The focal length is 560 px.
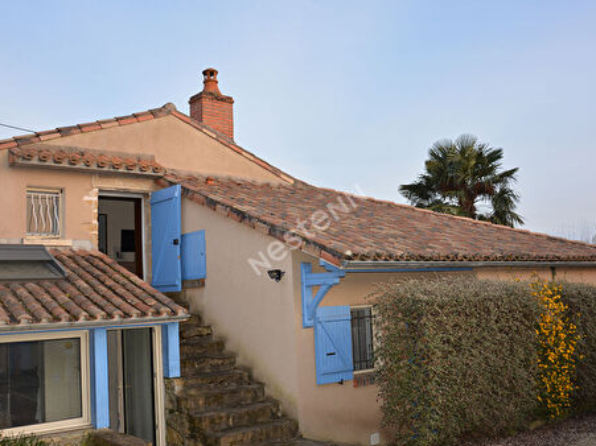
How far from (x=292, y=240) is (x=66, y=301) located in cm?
326

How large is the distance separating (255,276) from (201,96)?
636 centimetres

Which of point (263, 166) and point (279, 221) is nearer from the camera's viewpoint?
point (279, 221)

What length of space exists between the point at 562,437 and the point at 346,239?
4227 millimetres

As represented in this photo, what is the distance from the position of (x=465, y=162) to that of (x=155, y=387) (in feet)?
42.4

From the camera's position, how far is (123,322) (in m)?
7.82

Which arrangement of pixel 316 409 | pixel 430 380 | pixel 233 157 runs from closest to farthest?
pixel 430 380
pixel 316 409
pixel 233 157

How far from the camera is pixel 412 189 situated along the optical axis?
1907 centimetres

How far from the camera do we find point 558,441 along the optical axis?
7.68 m

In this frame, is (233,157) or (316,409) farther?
(233,157)

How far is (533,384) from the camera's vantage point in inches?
309

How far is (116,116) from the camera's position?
36.9 ft

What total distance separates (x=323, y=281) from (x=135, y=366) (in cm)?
387

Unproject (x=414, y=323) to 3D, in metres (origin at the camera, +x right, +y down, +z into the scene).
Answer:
(1.44, 1.25, 6.83)

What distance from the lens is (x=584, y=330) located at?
894 cm

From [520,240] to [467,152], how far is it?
6444 mm

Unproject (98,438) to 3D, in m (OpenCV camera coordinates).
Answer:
(-2.63, 2.85, 7.34)

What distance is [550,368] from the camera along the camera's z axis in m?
8.44

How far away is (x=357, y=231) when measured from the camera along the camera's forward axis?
9583mm

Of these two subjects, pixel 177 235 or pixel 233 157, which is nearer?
pixel 177 235

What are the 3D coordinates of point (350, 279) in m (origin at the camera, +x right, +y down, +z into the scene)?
(0.85, 0.90, 8.88)

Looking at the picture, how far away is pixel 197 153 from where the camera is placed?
39.3 ft

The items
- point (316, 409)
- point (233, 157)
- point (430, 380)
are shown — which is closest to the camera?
point (430, 380)
